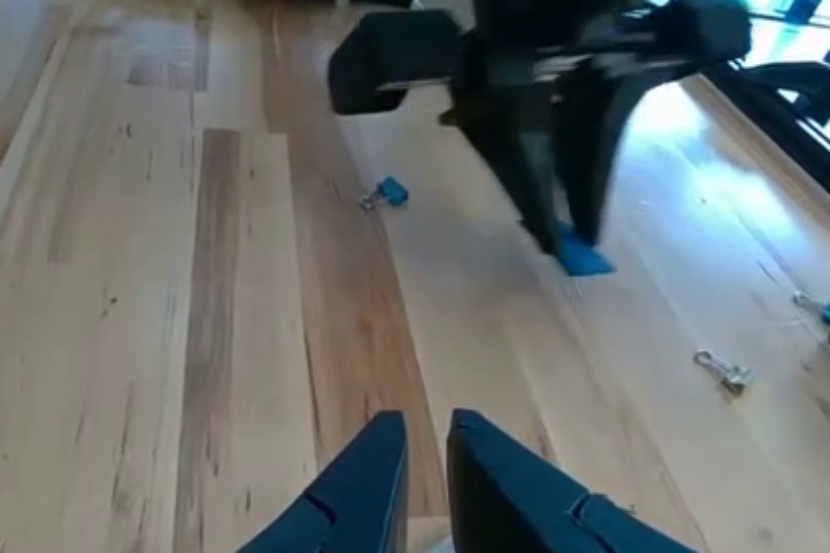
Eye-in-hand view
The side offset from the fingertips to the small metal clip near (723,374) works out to fourteen centimetres right.
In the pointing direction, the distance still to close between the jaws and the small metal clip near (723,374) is seventeen centimetres.
